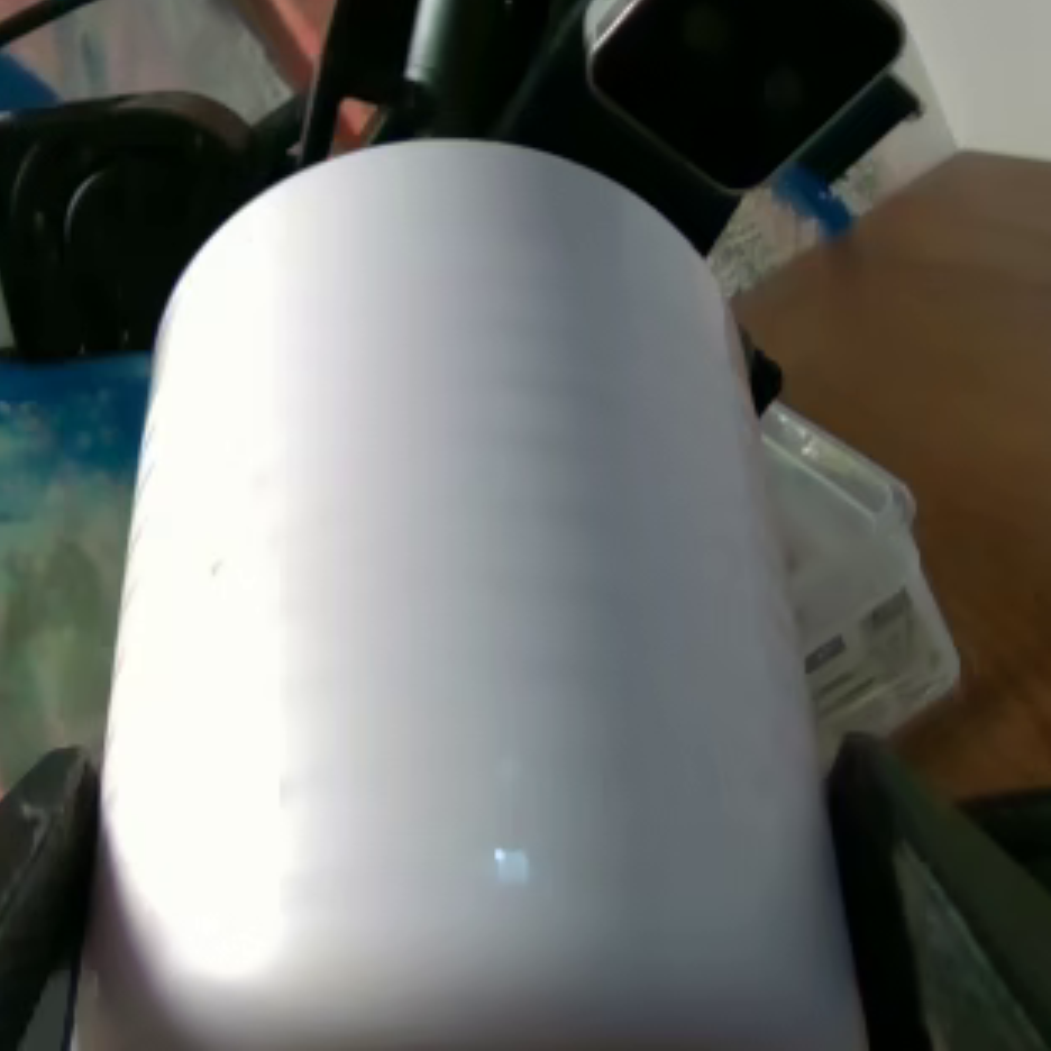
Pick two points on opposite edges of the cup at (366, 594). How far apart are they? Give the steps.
Actual size ~ 5.8 cm
Endpoints: (126, 594), (783, 594)
Size in pixels = 783 - 126 = 657 px
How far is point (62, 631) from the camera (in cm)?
93.6
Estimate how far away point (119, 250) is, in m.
0.25
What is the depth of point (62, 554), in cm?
91.5
